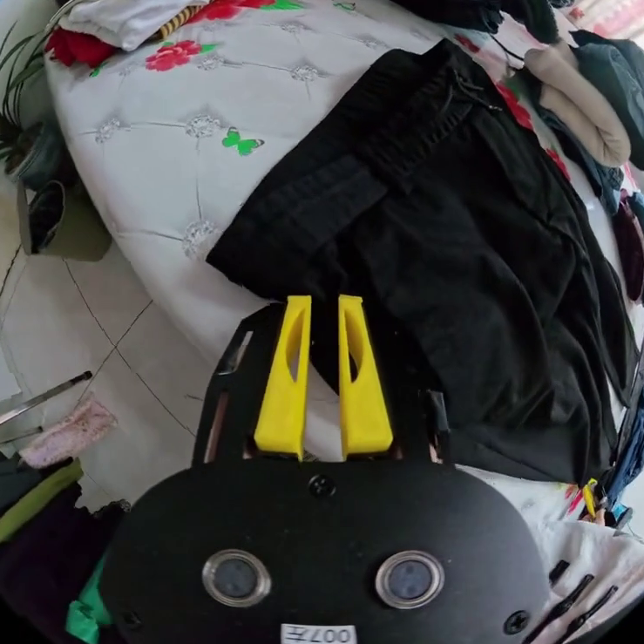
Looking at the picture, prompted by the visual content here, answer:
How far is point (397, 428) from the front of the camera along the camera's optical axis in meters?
0.067

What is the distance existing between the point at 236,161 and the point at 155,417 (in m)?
1.009

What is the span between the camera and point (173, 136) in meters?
0.142

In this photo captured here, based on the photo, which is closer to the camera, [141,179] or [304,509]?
[304,509]

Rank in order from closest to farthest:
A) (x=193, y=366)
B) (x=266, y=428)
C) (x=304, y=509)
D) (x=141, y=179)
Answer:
(x=304, y=509) < (x=266, y=428) < (x=141, y=179) < (x=193, y=366)

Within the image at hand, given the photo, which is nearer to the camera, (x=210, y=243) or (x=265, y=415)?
(x=265, y=415)

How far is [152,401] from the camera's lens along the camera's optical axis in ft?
2.641

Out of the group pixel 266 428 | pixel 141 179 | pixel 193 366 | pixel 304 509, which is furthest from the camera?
pixel 193 366

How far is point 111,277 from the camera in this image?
78.5 centimetres

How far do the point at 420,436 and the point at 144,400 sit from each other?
107.1 cm

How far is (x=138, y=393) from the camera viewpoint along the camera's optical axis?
797 millimetres

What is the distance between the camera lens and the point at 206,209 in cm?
15.3

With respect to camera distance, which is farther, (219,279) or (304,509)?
(219,279)

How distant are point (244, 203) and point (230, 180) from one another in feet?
0.082

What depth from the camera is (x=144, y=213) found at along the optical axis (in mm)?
147

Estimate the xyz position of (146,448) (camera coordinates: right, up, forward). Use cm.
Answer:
(-71.4, -53.5, 79.1)

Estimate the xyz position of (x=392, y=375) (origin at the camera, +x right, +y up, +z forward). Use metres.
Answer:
(0.024, -0.018, 0.082)

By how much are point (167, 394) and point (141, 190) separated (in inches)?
35.22

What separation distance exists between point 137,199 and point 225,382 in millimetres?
172

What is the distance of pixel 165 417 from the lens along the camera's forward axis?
81.0 centimetres

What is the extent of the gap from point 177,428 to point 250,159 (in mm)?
988

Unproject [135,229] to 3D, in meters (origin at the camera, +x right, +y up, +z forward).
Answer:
(-0.146, 0.067, 0.149)

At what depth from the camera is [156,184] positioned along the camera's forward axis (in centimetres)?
14.4
